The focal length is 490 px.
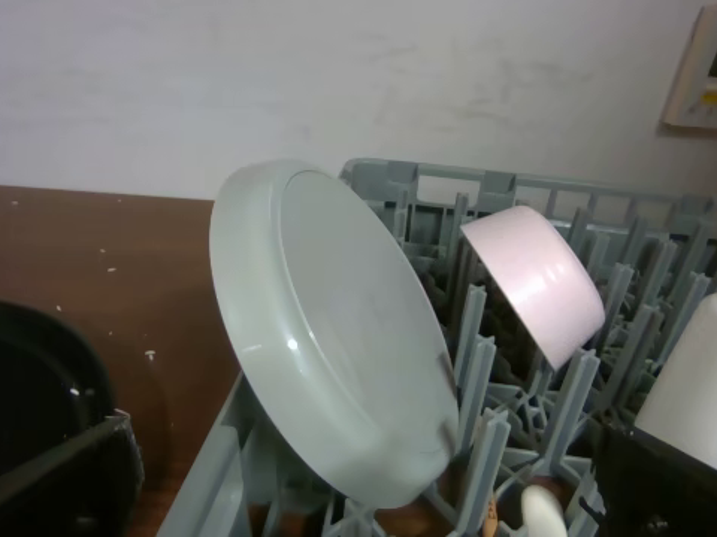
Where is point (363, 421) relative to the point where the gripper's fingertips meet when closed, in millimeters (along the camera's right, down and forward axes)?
(0, 22, 85)

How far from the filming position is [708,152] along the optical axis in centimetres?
56.4

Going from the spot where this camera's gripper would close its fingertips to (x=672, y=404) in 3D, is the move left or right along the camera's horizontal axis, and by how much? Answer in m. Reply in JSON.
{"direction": "right", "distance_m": 0.160}

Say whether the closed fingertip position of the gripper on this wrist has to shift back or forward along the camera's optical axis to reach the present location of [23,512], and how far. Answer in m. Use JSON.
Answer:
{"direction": "back", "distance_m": 0.030}

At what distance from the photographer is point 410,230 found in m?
0.48

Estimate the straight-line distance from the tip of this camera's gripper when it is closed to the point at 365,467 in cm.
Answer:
9.4

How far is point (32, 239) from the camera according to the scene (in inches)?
20.24

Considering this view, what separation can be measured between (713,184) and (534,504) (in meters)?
0.54

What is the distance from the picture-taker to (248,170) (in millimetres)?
216

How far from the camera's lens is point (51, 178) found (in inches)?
24.42

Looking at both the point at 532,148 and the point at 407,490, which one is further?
the point at 532,148

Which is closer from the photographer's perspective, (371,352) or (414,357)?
(371,352)

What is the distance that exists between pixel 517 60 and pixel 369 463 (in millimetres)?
496

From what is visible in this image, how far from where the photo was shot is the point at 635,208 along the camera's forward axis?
0.46m

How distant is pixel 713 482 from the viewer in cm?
6.6

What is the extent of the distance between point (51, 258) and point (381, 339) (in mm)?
404

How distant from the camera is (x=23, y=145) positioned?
1.966ft

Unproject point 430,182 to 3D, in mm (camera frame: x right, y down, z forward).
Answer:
(76, -90, 505)

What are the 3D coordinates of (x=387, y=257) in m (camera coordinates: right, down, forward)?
(0.017, -0.007, 0.286)

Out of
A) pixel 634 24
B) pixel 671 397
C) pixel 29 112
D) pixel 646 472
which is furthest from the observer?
pixel 29 112

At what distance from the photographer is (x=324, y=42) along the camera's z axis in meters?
0.53

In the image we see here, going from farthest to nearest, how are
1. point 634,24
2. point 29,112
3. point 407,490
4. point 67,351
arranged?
point 29,112
point 634,24
point 67,351
point 407,490

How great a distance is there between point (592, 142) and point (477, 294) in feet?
1.25

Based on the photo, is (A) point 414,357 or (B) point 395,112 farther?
(B) point 395,112

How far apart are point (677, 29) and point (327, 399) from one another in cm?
56.7

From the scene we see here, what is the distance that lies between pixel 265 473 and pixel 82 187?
21.01 inches

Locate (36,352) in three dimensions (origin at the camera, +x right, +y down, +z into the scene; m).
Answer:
(-0.236, 0.062, 0.357)
